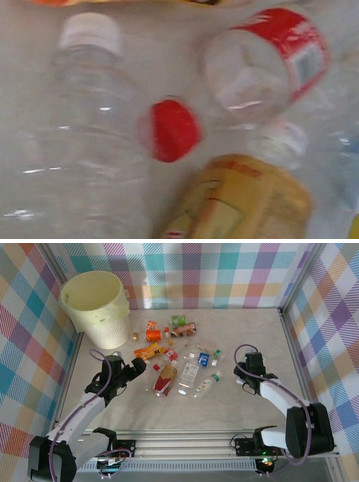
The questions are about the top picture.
- What's the distance from the claw tips to the red cap @ 169,128? Reply in plain English.
- Straight-line range from the fingertips to the red cap @ 169,128: 0.123 meters.
